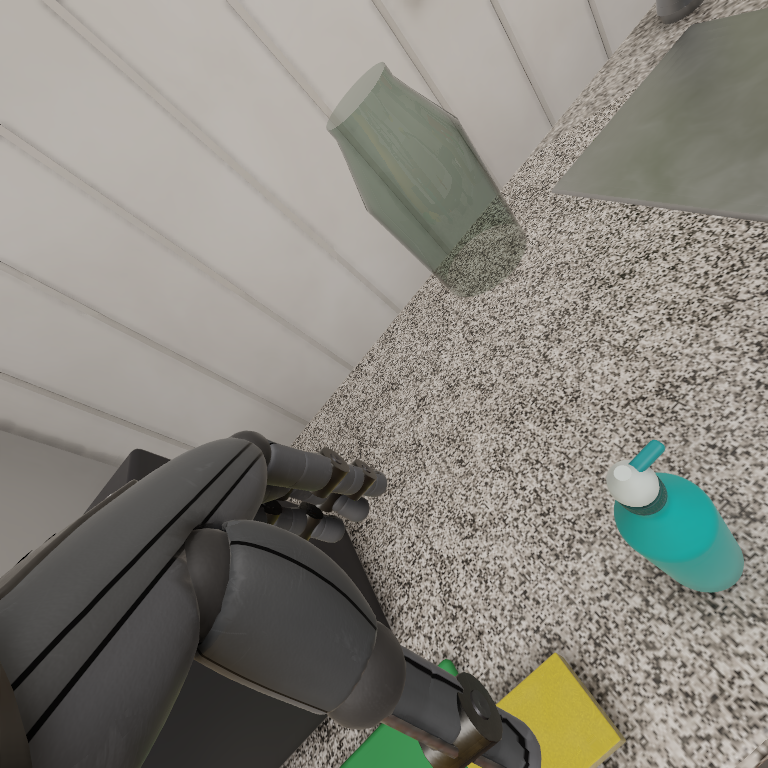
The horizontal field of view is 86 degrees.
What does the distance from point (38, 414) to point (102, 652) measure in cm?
130.7

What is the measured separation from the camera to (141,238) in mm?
964

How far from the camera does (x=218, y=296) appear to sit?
1094mm

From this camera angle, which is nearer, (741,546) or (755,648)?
(755,648)

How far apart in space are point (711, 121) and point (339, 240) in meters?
0.816

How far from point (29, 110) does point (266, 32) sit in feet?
1.621

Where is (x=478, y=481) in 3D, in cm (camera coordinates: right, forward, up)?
(14.0, 61.2, -14.4)

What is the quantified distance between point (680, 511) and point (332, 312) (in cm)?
107.2

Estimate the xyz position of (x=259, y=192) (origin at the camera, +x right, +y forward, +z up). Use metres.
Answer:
(-0.307, 1.019, 0.473)

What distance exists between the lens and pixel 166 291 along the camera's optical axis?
103.7 centimetres

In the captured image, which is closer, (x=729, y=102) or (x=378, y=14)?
(x=729, y=102)

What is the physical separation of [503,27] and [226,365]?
3.814ft

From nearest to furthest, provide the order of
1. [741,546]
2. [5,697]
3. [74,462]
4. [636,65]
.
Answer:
[5,697], [741,546], [636,65], [74,462]

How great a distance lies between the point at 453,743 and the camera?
3.45 inches

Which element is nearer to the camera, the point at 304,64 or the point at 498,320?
the point at 498,320

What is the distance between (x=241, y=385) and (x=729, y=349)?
112.5 cm

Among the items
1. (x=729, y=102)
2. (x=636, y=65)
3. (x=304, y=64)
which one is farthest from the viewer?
(x=304, y=64)

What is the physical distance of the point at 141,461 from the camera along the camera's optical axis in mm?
515

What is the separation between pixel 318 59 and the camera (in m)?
0.943

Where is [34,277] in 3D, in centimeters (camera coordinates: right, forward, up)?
(-77.6, 91.7, 23.6)

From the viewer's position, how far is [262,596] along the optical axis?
0.070 metres

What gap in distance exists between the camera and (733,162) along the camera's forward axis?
22.51 inches

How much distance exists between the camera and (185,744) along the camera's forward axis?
0.479 metres
